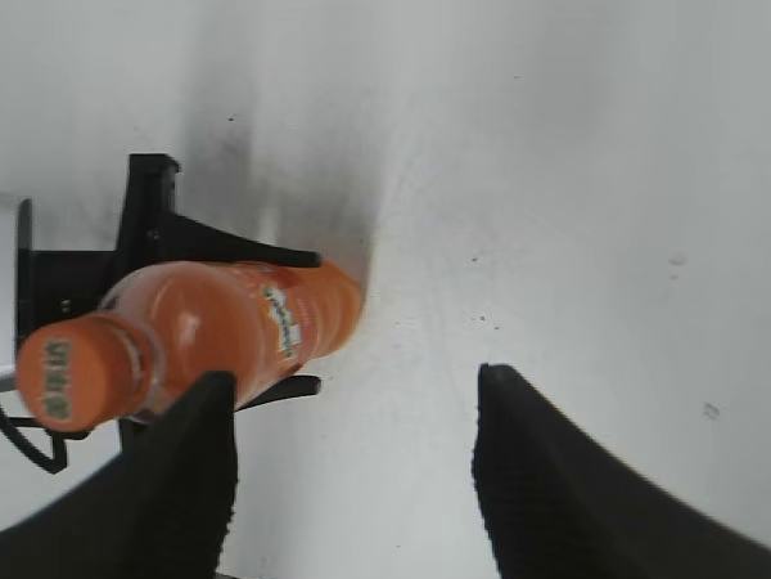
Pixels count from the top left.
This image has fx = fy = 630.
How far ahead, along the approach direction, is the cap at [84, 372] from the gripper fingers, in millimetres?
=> 42
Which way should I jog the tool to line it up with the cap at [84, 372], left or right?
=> left
